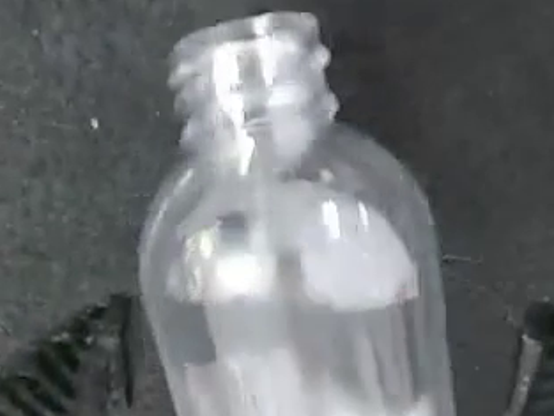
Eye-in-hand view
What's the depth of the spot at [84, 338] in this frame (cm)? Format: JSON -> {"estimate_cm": 11.3}
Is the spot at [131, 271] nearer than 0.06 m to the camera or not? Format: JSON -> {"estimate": false}
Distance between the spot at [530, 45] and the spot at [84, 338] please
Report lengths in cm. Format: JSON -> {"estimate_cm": 7.6}
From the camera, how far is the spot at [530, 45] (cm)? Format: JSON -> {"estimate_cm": 11.8}
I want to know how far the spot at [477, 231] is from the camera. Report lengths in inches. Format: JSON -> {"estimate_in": 5.2}
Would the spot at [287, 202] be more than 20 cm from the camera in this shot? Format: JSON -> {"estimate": false}
